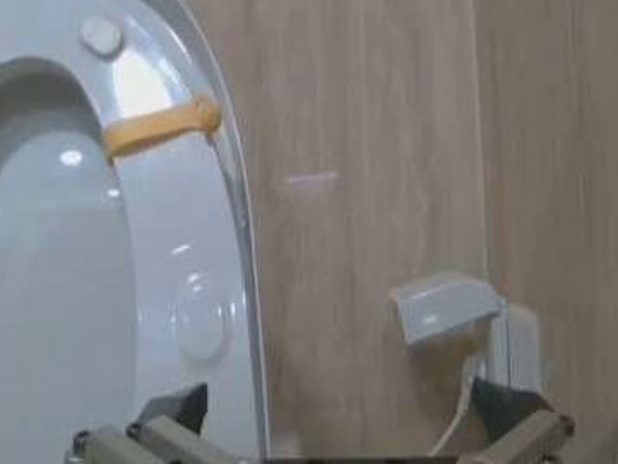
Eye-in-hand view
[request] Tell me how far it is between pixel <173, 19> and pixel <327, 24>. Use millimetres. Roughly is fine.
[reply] 172 mm
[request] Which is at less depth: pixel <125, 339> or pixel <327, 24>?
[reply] pixel <125, 339>
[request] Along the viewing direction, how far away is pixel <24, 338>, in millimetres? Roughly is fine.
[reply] 446 mm
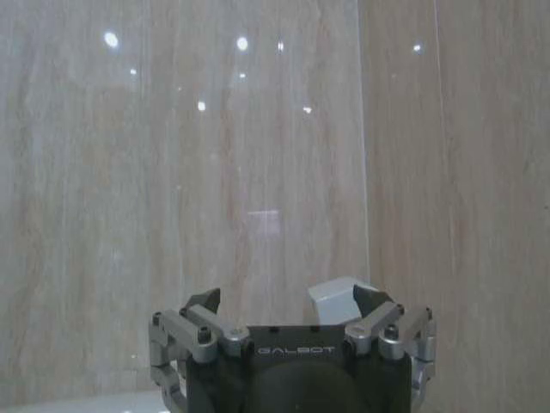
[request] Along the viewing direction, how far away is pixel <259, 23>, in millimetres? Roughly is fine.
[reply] 488 mm
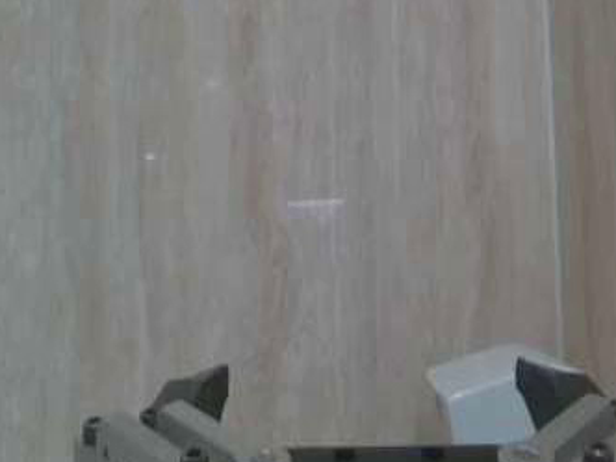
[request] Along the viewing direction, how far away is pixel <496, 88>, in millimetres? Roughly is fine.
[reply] 425 mm
